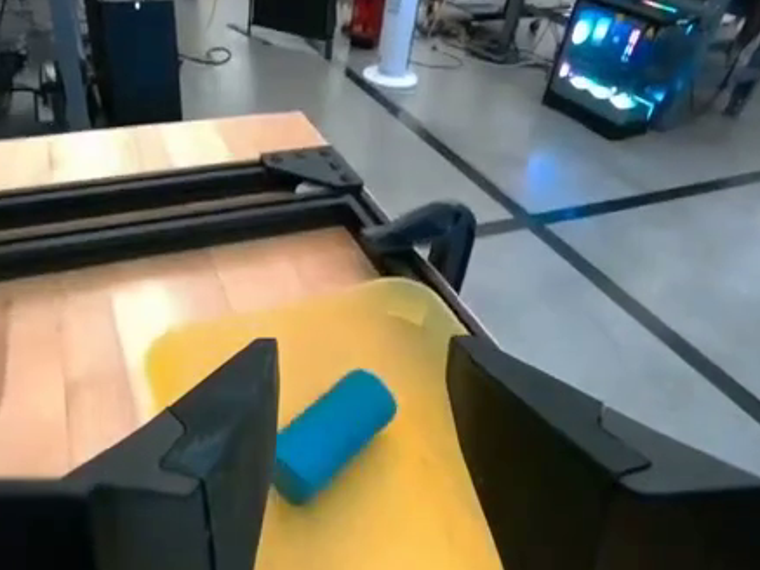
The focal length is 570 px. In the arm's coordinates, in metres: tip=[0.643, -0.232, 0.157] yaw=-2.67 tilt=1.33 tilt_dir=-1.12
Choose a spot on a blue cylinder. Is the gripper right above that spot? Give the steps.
Blue cylinder: at (334, 433)
Going straight down, the gripper lands: below the picture
Error right in the picture: about 0.010 m
Error up in the picture: about 0.078 m
Picture right, in the arm's axes = (cos(yaw), sin(yaw)) = (cos(-2.67), sin(-2.67)) = (-0.891, -0.454)
Picture up, in the arm's axes = (-sin(yaw), cos(yaw)) = (0.454, -0.891)
Move = error right * picture right + error up * picture up = 0.010 * (-0.891, -0.454) + 0.078 * (0.454, -0.891) = (0.027, -0.074) m
Goal = tip + move = (0.643, -0.232) + (0.027, -0.074) = (0.670, -0.306) m
Length of the move = sqrt(0.027^2 + (-0.074)^2) = 0.079 m
Lined up (within 0.02 m)? 0.079 >= 0.02, so no
